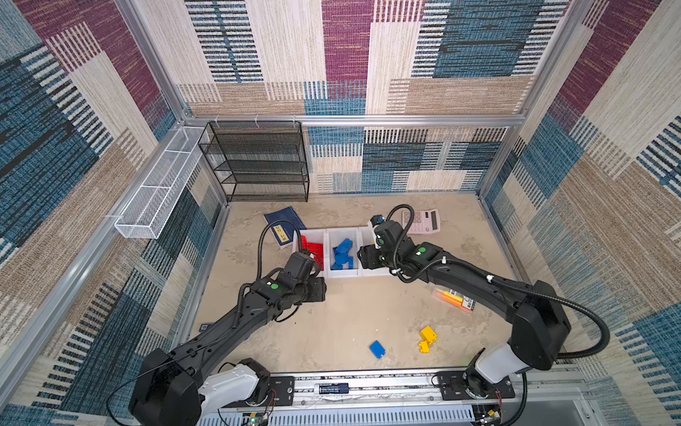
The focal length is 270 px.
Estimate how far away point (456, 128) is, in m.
1.02
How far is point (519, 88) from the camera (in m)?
0.90
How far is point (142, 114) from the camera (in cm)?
77.1
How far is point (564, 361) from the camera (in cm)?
83.2
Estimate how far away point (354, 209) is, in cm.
117.6
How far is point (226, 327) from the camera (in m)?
0.48
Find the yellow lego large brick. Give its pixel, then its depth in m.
(430, 336), 0.815 m
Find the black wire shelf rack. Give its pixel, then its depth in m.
(253, 160), 1.114 m
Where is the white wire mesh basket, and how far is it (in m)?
(144, 216), 0.710 m
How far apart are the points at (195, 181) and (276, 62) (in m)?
0.54
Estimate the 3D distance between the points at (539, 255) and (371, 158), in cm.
70.3
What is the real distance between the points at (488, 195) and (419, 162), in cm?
36.8
